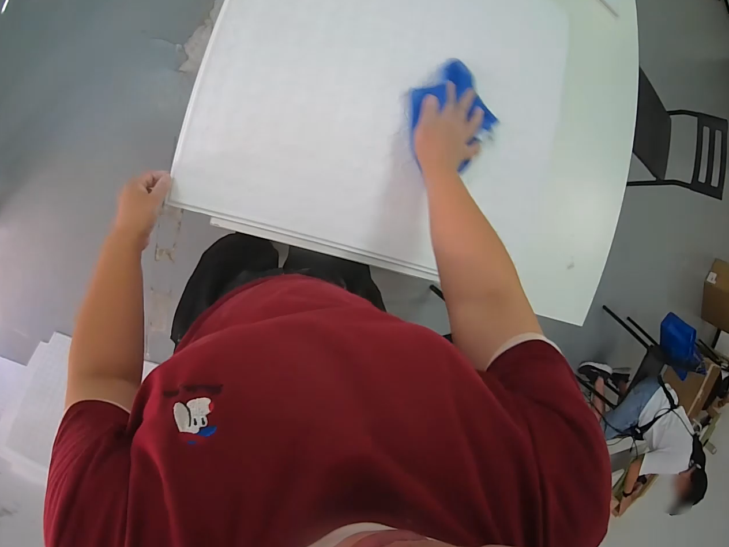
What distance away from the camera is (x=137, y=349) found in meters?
0.34

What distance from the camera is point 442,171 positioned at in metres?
0.43

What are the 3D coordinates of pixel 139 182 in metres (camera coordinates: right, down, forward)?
(-0.284, -0.117, 0.375)

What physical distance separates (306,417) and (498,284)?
24.7cm

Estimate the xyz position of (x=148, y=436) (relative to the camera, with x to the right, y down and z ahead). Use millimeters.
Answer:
(-119, 95, 159)

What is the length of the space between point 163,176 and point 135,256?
12.4 cm

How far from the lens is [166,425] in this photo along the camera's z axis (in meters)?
0.17

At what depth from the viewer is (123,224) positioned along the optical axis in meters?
0.33

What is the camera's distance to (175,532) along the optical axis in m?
0.12

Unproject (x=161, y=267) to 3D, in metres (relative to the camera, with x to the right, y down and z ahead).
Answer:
(-0.719, -0.018, 1.117)

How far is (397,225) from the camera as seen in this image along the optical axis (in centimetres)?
51.5

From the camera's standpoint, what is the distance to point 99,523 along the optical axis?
0.373ft

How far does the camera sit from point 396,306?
1001mm

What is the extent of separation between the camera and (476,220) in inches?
15.81

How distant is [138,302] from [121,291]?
0.123ft
